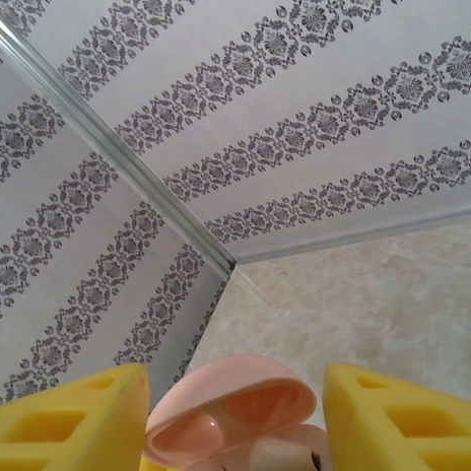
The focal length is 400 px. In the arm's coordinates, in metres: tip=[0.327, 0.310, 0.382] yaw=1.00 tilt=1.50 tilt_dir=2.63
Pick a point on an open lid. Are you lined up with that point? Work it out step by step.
Open lid: pixel (233, 400)
Where the gripper would land if it went straight down: (245, 390)
Offset right in the picture ≈ -0.006 m
Offset up in the picture ≈ 0.002 m
Picture right, in the arm's axes = (cos(yaw), sin(yaw)) = (cos(1.00), sin(1.00)) = (0.540, 0.841)
Picture up, in the arm's axes = (-sin(yaw), cos(yaw)) = (-0.841, 0.540)
Move = offset right × picture right + offset up × picture up = -0.006 × (0.540, 0.841) + 0.002 × (-0.841, 0.540) = (-0.005, -0.004) m
New position = tip + move = (0.327, 0.310) + (-0.005, -0.004) = (0.322, 0.306) m
Length of the move = √((-0.005)² + (-0.004)²) = 0.006 m
Lined up (within 0.02 m)? 0.006 < 0.02, so yes
